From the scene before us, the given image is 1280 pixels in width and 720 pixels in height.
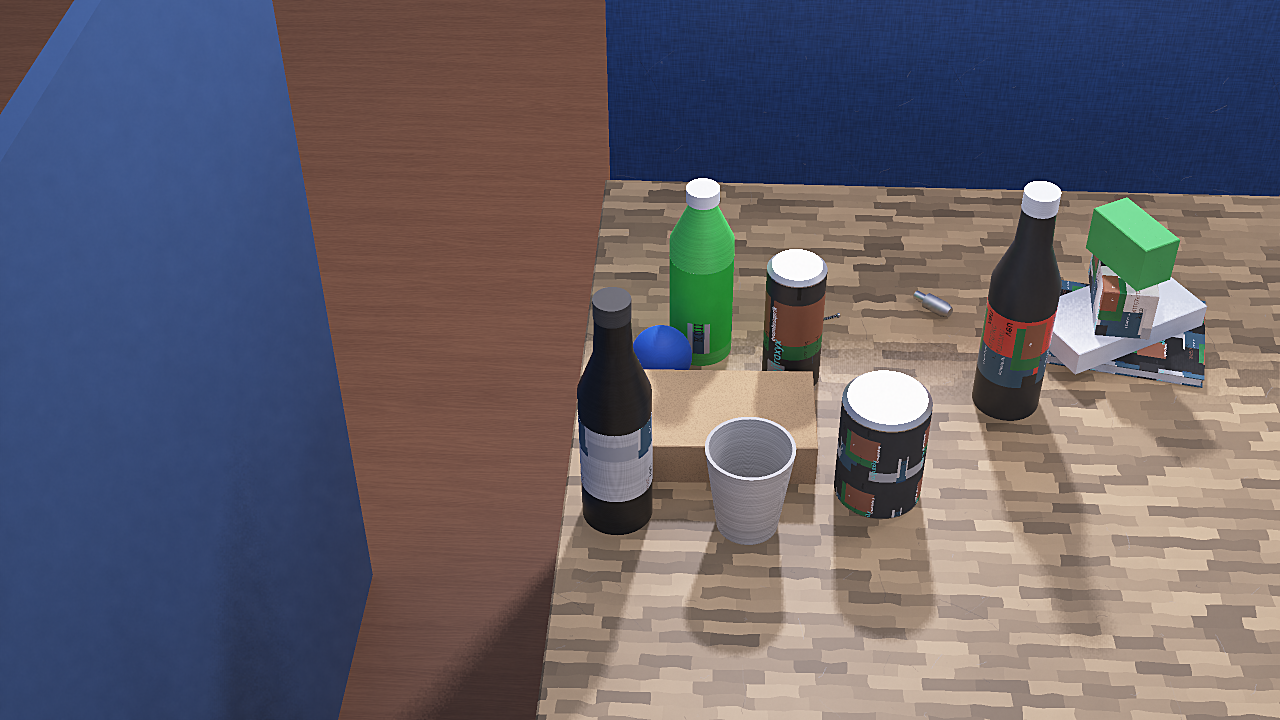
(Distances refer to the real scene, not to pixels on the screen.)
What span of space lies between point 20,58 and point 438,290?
3.876ft

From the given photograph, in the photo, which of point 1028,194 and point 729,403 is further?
point 729,403

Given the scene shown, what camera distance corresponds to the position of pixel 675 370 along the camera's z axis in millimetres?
1475

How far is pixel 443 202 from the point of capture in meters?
2.901

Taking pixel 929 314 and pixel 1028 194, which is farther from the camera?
pixel 929 314

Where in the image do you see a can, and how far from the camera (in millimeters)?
(882, 444), 1332 millimeters

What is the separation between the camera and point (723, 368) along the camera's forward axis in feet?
5.062

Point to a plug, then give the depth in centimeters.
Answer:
[933, 304], 159.2 centimeters

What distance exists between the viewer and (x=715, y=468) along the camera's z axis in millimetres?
1319

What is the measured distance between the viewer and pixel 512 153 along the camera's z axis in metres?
3.015

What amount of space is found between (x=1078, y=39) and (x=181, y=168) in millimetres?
993

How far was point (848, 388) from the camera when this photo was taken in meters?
1.356

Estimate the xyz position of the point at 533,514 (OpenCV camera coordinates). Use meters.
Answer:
(-0.151, 0.219, 2.326)

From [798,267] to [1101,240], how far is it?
0.294 meters

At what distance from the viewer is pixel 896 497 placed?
137.4 centimetres

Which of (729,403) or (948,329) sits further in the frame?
(948,329)

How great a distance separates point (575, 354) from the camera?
101.85 inches

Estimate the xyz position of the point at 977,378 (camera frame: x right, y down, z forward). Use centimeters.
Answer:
(30.5, 1.7, 148.5)

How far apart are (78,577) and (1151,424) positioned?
920mm
